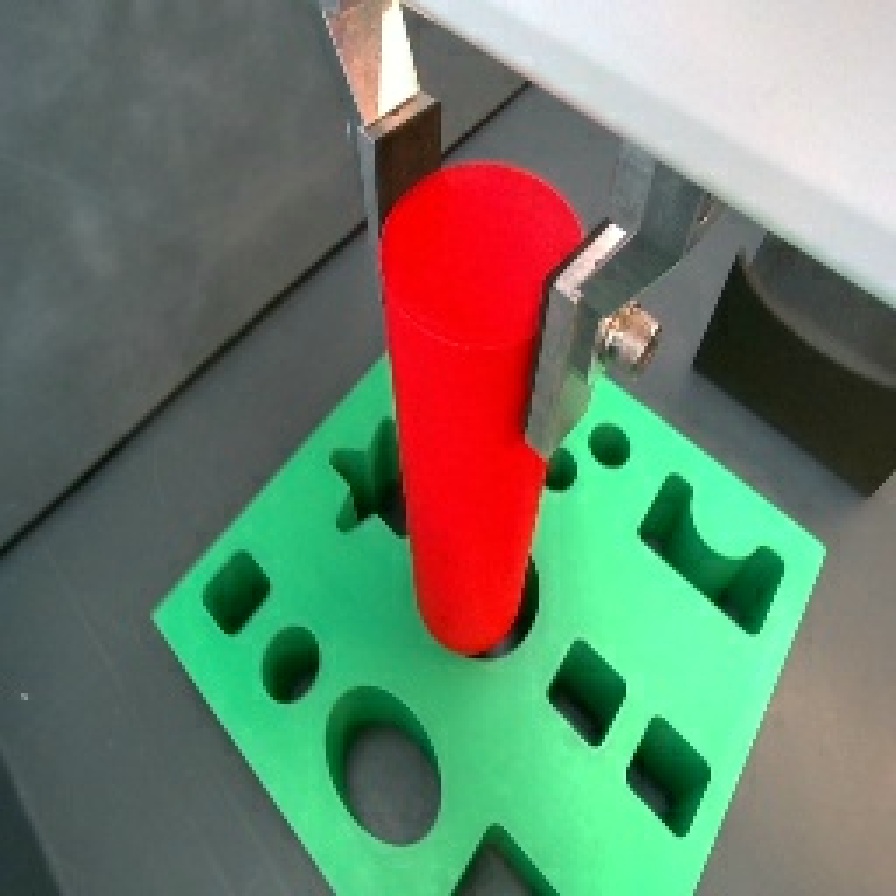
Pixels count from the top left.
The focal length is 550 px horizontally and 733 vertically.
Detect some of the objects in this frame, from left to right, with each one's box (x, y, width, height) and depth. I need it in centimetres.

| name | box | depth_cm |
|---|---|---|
| green shape sorting board | [158, 364, 664, 532] | 22.8 |
| black curved block | [693, 242, 203, 252] | 31.9 |

